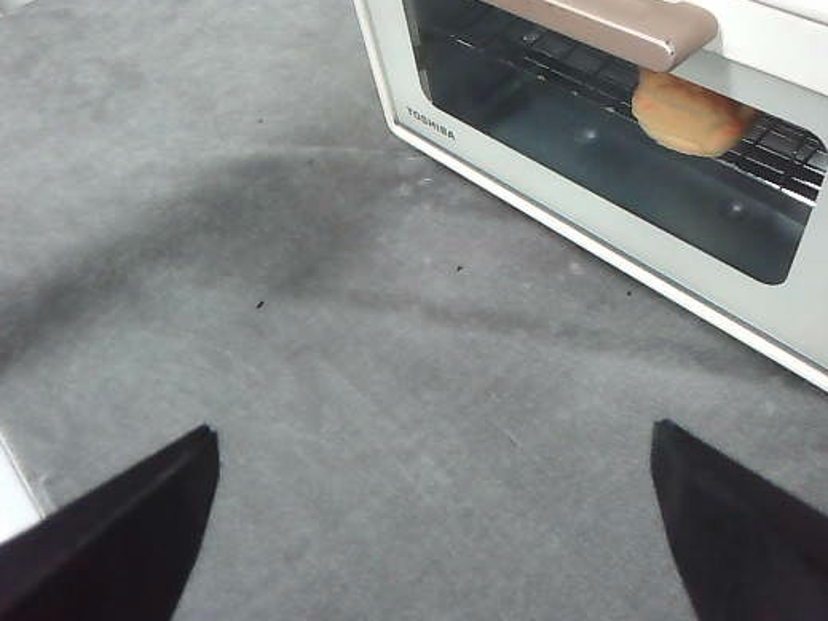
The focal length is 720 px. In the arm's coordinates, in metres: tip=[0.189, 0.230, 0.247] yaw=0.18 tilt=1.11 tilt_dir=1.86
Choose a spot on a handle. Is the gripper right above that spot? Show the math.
Handle: at (653, 32)
Spot straight below the gripper: below the image
Error right in the image: about 0.065 m
Error up in the image: about 0.153 m
Image right, in the arm's axes = (cos(yaw), sin(yaw)) = (cos(0.18), sin(0.18)) = (0.984, 0.179)
Image up, in the arm's axes = (-sin(yaw), cos(yaw)) = (-0.179, 0.984)
Move = error right * image right + error up * image up = 0.065 * (0.984, 0.179) + 0.153 * (-0.179, 0.984) = (0.037, 0.162) m
Target = tip + move = (0.189, 0.230) + (0.037, 0.162) = (0.226, 0.392) m
Length of the move = sqrt(0.037^2 + 0.162^2) = 0.166 m
Lined up (within 0.02 m)? 0.166 >= 0.02, so no
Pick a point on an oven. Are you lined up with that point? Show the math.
Oven: at (763, 197)
Spot straight below the gripper: below the image
Error right in the image: about 0.146 m
Error up in the image: about 0.239 m
Image right, in the arm's axes = (cos(yaw), sin(yaw)) = (cos(0.18), sin(0.18)) = (0.984, 0.179)
Image up, in the arm's axes = (-sin(yaw), cos(yaw)) = (-0.179, 0.984)
Move = error right * image right + error up * image up = 0.146 * (0.984, 0.179) + 0.239 * (-0.179, 0.984) = (0.101, 0.261) m
Target = tip + move = (0.189, 0.230) + (0.101, 0.261) = (0.290, 0.491) m
Length of the move = sqrt(0.101^2 + 0.261^2) = 0.280 m
Lined up (within 0.02 m)? 0.280 >= 0.02, so no
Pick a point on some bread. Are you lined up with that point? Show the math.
Bread: at (685, 117)
Spot straight below the gripper: below the image
Error right in the image: about 0.089 m
Error up in the image: about 0.195 m
Image right, in the arm's axes = (cos(yaw), sin(yaw)) = (cos(0.18), sin(0.18)) = (0.984, 0.179)
Image up, in the arm's axes = (-sin(yaw), cos(yaw)) = (-0.179, 0.984)
Move = error right * image right + error up * image up = 0.089 * (0.984, 0.179) + 0.195 * (-0.179, 0.984) = (0.053, 0.208) m
Target = tip + move = (0.189, 0.230) + (0.053, 0.208) = (0.242, 0.438) m
Length of the move = sqrt(0.053^2 + 0.208^2) = 0.215 m
Lined up (within 0.02 m)? 0.215 >= 0.02, so no
